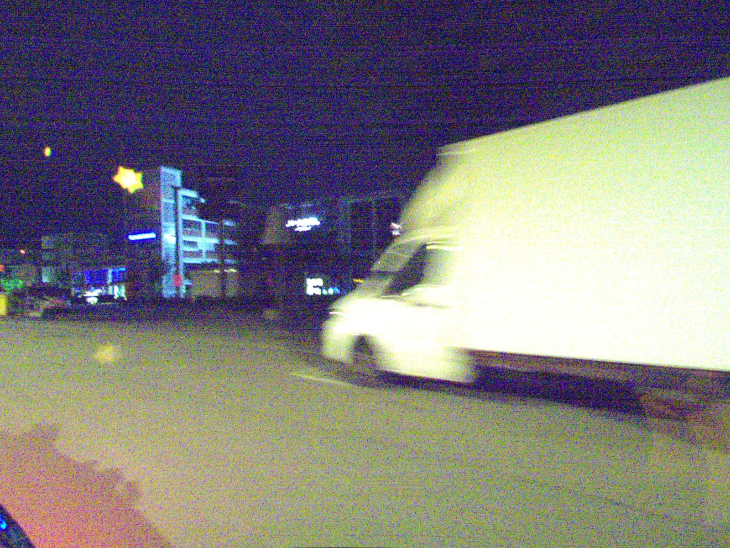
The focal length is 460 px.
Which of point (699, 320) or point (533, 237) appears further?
point (533, 237)

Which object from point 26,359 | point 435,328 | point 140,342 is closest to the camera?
point 435,328

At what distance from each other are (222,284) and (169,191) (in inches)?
1801

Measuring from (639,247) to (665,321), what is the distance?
2.26ft

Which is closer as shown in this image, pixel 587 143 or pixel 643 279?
pixel 643 279

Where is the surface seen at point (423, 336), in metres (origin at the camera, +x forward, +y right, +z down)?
(5.92, 0.74, 0.79)

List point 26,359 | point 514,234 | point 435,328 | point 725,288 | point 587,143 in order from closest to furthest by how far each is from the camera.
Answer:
point 725,288 < point 587,143 < point 514,234 < point 435,328 < point 26,359

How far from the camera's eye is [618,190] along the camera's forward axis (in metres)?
4.51

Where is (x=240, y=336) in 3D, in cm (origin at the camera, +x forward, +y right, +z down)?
(1314, -366, 178)

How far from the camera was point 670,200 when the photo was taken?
4.24 meters

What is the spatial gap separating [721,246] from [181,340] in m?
11.9

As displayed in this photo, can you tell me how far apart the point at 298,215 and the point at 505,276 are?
2842 centimetres

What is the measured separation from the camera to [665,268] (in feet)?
13.9

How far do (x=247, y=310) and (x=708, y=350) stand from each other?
92.2ft

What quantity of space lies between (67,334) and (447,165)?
13.6m

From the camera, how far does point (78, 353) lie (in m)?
9.82

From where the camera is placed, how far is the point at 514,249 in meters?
5.11

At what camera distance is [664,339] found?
13.9 ft

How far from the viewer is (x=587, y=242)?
4.64 meters

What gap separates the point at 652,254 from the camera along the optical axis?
431cm

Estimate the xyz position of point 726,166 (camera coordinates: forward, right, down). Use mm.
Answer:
(3997, 3043, -881)

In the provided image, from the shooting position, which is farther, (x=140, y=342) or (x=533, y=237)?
(x=140, y=342)

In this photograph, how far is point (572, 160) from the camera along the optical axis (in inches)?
187
